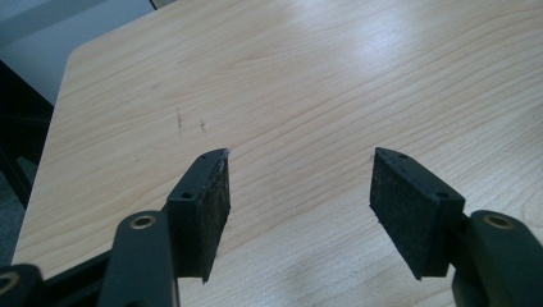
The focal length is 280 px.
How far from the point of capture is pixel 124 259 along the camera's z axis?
2.22 inches

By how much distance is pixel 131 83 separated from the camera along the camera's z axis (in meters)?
0.318

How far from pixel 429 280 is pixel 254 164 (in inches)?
4.93

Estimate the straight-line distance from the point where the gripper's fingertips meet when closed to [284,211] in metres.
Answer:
0.068

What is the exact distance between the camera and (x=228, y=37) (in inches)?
12.63

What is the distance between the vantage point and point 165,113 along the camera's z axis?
268 millimetres

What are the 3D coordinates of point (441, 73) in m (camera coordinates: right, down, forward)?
(0.126, -0.060, 0.206)

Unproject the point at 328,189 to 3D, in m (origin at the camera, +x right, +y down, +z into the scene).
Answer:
(0.036, 0.023, 0.175)

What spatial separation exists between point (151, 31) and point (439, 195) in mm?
425

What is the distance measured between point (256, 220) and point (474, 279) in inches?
5.04

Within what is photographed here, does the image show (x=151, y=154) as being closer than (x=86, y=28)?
Yes

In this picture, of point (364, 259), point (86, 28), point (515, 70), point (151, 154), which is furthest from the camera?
point (86, 28)

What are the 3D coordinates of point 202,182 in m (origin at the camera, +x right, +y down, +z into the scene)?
(-0.020, 0.008, 0.080)

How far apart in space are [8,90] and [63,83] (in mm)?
1004

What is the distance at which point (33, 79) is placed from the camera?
1211 millimetres

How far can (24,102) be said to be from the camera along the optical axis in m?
1.101

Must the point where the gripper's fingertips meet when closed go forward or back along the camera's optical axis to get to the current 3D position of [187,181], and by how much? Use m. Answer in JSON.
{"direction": "back", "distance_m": 0.033}

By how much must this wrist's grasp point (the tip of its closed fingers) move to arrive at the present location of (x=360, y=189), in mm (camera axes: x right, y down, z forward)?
(44, 15, 56)

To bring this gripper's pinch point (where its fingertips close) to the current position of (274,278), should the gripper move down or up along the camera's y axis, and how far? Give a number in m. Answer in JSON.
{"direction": "down", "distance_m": 0.061}

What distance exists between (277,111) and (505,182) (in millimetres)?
154

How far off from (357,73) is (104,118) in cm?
25.7

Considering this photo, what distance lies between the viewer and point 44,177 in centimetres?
26.0

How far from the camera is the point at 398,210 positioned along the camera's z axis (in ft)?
0.282

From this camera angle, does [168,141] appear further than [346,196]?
Yes

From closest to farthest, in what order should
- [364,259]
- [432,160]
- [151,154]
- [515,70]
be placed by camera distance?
1. [364,259]
2. [432,160]
3. [515,70]
4. [151,154]

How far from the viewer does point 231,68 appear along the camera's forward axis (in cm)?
28.3
